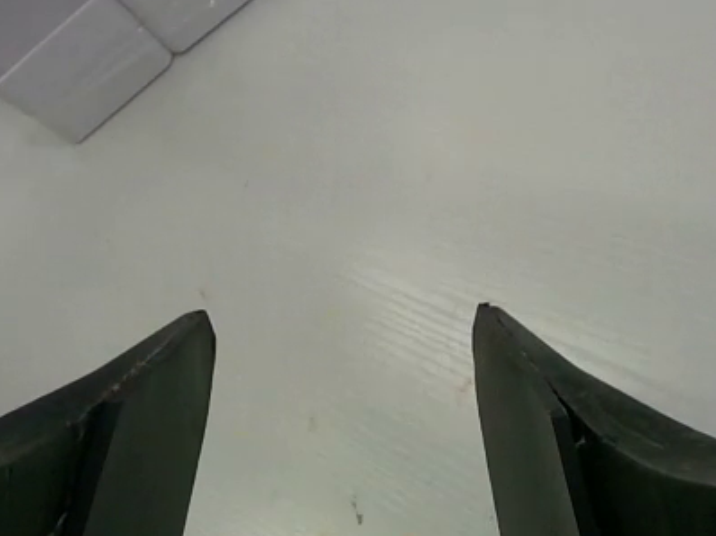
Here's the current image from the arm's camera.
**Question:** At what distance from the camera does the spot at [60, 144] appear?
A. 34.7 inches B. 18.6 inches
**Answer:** B. 18.6 inches

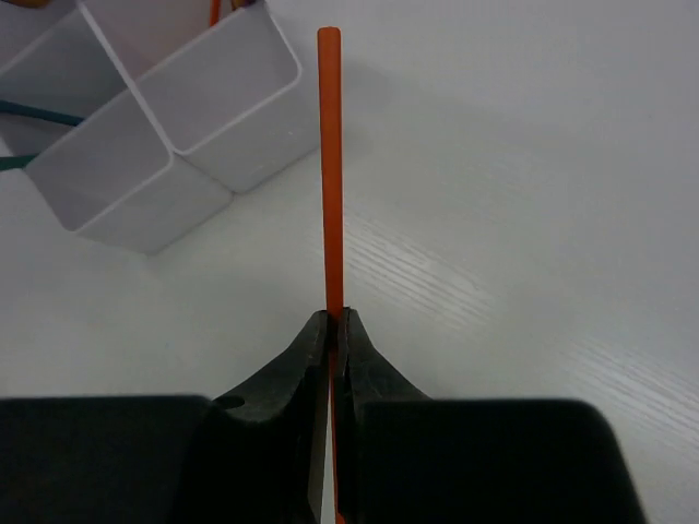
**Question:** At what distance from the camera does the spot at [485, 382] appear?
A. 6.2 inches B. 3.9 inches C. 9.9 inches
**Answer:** C. 9.9 inches

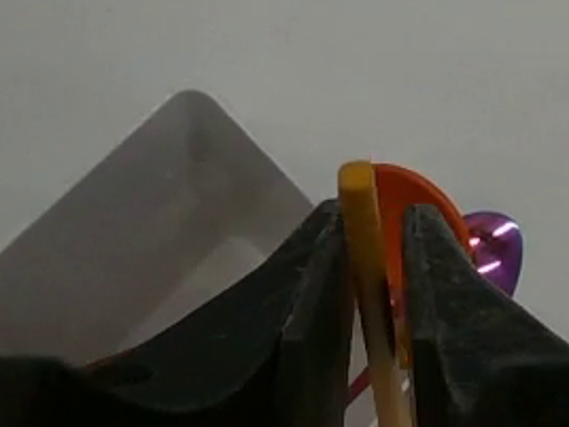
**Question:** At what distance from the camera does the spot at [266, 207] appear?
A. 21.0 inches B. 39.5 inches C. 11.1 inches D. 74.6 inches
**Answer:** C. 11.1 inches

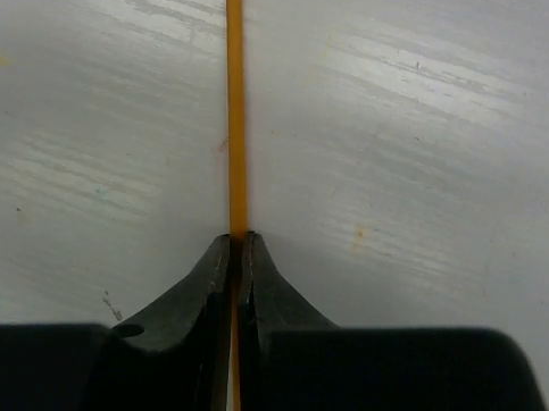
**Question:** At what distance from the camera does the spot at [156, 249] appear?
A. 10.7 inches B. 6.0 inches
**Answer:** B. 6.0 inches

